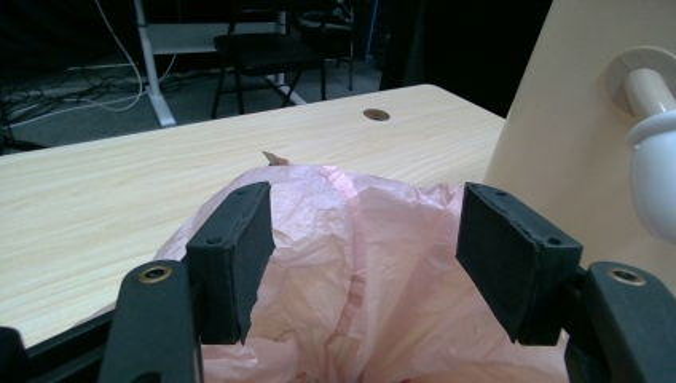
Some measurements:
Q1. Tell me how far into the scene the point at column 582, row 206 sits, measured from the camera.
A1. Around 203 mm.

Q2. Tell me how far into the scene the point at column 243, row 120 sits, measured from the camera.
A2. Around 556 mm.

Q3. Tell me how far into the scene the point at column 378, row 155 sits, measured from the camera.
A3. Around 522 mm.

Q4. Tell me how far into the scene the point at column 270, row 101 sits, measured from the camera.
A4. Around 2073 mm.

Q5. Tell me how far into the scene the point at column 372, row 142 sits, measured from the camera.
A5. Around 550 mm.

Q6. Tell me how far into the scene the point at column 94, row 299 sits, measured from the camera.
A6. Around 283 mm.

